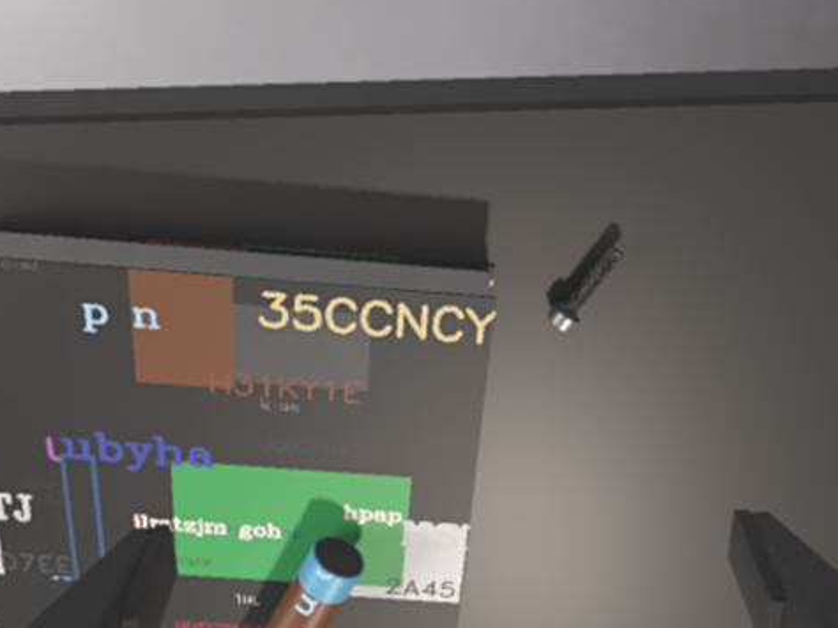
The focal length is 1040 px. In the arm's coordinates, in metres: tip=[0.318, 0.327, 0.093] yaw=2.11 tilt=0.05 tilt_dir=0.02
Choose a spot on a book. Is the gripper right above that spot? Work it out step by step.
Book: at (214, 416)
Where the gripper would land: (462, 137)
Error right in the picture ≈ -0.078 m
Error up in the picture ≈ -0.083 m
Picture right, in the arm's axes = (cos(yaw), sin(yaw)) = (cos(2.11), sin(2.11)) = (-0.513, 0.858)
Picture up, in the arm's axes = (-sin(yaw), cos(yaw)) = (-0.858, -0.513)
Move = error right × picture right + error up × picture up = -0.078 × (-0.513, 0.858) + (-0.083) × (-0.858, -0.513) = (0.111, -0.024) m
New position = tip + move = (0.318, 0.327) + (0.111, -0.024) = (0.429, 0.303) m
Length of the move = √(0.111² + (-0.024)²) = 0.114 m
Lined up (within 0.02 m)? 0.114 ≥ 0.02, so no
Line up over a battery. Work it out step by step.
Battery: at (320, 586)
Where the gripper would land: (462, 137)
Error right in the picture ≈ -0.046 m
Error up in the picture ≈ -0.137 m
Picture right, in the arm's axes = (cos(yaw), sin(yaw)) = (cos(2.11), sin(2.11)) = (-0.513, 0.858)
Picture up, in the arm's axes = (-sin(yaw), cos(yaw)) = (-0.858, -0.513)
Move = error right × picture right + error up × picture up = -0.046 × (-0.513, 0.858) + (-0.137) × (-0.858, -0.513) = (0.141, 0.031) m
New position = tip + move = (0.318, 0.327) + (0.141, 0.031) = (0.459, 0.358) m
Length of the move = √(0.141² + 0.031²) = 0.144 m
Lined up already (within 0.02 m)? 0.144 ≥ 0.02, so no
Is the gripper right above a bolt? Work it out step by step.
Bolt: at (580, 296)
Where the gripper would land: (462, 137)
Error right in the picture ≈ 0.036 m
Error up in the picture ≈ -0.048 m
Picture right, in the arm's axes = (cos(yaw), sin(yaw)) = (cos(2.11), sin(2.11)) = (-0.513, 0.858)
Picture up, in the arm's axes = (-sin(yaw), cos(yaw)) = (-0.858, -0.513)
Move = error right × picture right + error up × picture up = 0.036 × (-0.513, 0.858) + (-0.048) × (-0.858, -0.513) = (0.023, 0.056) m
New position = tip + move = (0.318, 0.327) + (0.023, 0.056) = (0.341, 0.383) m
Length of the move = √(0.023² + 0.056²) = 0.061 m
Lined up (within 0.02 m)? 0.061 ≥ 0.02, so no
